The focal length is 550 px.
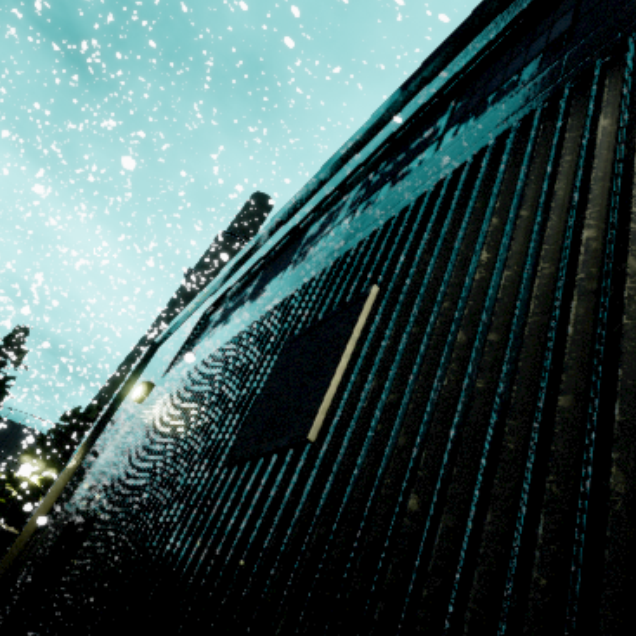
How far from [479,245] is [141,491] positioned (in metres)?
3.88

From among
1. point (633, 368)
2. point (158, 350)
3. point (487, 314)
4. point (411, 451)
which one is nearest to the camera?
point (633, 368)

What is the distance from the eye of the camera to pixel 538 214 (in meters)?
2.15

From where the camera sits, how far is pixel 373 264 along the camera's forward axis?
3.47m

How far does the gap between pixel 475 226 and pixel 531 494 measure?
151 cm

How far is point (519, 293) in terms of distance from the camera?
1.92m

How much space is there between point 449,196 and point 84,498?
684 cm

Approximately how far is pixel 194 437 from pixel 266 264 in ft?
12.8

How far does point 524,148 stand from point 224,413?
2783 millimetres

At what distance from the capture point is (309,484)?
7.67ft

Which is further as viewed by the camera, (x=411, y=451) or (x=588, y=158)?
(x=588, y=158)

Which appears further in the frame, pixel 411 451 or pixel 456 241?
pixel 456 241

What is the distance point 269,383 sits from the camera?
361cm

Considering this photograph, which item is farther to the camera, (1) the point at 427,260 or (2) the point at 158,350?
(2) the point at 158,350

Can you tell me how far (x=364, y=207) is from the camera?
5.29 m

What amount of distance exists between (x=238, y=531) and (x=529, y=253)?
1.81m

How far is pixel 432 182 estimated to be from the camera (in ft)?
11.5

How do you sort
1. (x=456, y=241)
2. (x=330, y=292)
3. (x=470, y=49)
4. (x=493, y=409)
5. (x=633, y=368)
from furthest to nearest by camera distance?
(x=470, y=49) > (x=330, y=292) > (x=456, y=241) > (x=493, y=409) > (x=633, y=368)

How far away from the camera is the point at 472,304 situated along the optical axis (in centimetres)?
214

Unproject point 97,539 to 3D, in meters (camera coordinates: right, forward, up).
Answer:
(-2.06, 5.19, -2.08)

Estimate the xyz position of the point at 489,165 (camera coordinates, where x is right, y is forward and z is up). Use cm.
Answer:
(89, 289, 79)

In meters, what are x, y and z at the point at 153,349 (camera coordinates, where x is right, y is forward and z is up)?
(-3.75, 12.62, -0.72)

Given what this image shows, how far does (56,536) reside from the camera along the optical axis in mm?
7595
